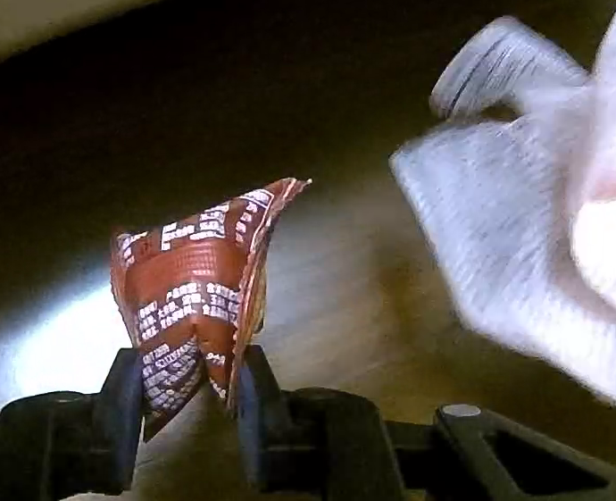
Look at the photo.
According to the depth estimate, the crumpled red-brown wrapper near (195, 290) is 14.7 cm from the camera.
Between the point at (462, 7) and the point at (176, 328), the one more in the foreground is the point at (176, 328).
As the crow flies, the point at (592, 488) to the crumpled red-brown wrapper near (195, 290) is 9.5 cm.
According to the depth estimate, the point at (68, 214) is 33.1 cm from the camera.
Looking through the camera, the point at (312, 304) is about 31.9 cm away.
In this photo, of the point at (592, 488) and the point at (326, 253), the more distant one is the point at (326, 253).
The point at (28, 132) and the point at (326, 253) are 17.2 cm apart.
